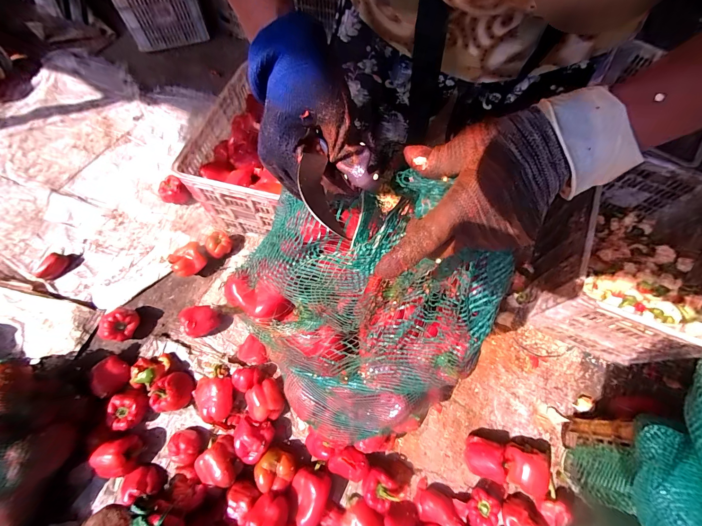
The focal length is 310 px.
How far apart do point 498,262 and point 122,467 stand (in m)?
0.985

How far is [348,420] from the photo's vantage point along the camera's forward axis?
2.205 feet

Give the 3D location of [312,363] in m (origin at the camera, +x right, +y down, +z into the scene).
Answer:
(-0.051, 0.135, 0.413)

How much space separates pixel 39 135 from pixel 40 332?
0.901 m

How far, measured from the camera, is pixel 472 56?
0.341 meters

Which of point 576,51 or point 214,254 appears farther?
point 214,254

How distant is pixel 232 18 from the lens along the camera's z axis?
4.978 feet

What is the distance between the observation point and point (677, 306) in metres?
0.760

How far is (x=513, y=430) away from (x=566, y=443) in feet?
0.440

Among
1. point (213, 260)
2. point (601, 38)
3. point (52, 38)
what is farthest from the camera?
point (52, 38)

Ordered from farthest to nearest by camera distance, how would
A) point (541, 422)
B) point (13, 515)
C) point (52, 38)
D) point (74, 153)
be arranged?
point (52, 38)
point (74, 153)
point (541, 422)
point (13, 515)

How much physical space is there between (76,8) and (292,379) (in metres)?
2.089

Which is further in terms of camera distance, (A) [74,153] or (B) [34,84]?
(B) [34,84]

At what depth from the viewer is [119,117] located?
134.2cm

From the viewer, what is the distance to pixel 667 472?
0.451 meters

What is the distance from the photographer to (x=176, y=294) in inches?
39.95

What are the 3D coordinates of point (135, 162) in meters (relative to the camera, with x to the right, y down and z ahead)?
(-0.863, -0.401, 1.233)

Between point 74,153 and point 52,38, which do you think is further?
point 52,38

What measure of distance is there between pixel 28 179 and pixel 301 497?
4.986 ft

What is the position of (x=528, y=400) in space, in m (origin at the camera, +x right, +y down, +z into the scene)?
(0.519, 0.403, 0.900)

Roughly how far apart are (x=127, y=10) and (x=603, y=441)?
2.302 m

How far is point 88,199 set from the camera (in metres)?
1.145

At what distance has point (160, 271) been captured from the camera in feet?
3.425
